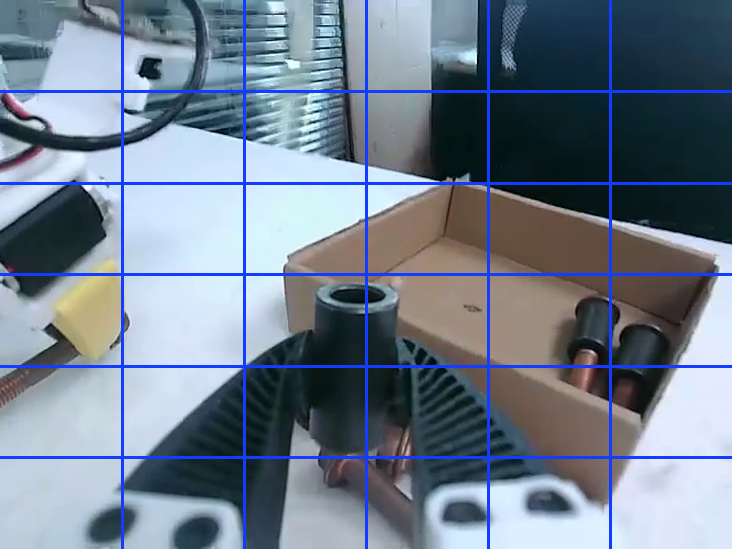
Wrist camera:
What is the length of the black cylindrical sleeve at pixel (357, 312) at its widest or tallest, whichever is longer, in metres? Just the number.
0.041
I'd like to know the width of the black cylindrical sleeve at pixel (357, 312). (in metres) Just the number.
0.020
